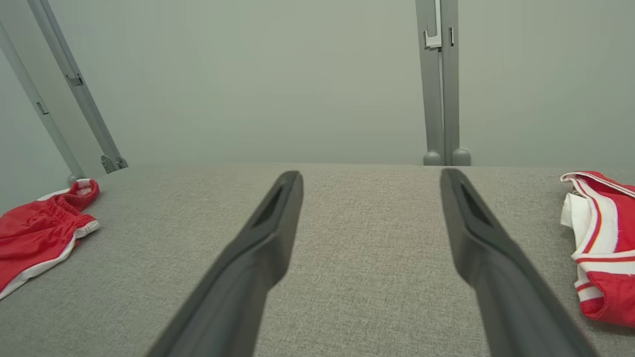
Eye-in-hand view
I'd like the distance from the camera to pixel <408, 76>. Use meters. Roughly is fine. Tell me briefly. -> The range from the camera to pixel <408, 76> is 0.64 meters.
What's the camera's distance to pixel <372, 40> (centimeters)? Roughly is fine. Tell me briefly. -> Pixel <372, 40> has a depth from the camera of 62 centimeters.
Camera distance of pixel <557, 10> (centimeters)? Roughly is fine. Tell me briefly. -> The z-distance from the camera to pixel <557, 10> is 49 centimeters.
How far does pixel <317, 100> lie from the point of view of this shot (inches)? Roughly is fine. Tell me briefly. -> From the lens, pixel <317, 100> is about 28 inches away.
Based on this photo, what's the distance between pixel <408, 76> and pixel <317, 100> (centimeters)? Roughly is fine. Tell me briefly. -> Straight-line distance, pixel <408, 76> to pixel <317, 100>: 20 centimeters.
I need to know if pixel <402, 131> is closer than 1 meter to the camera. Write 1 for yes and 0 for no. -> 1
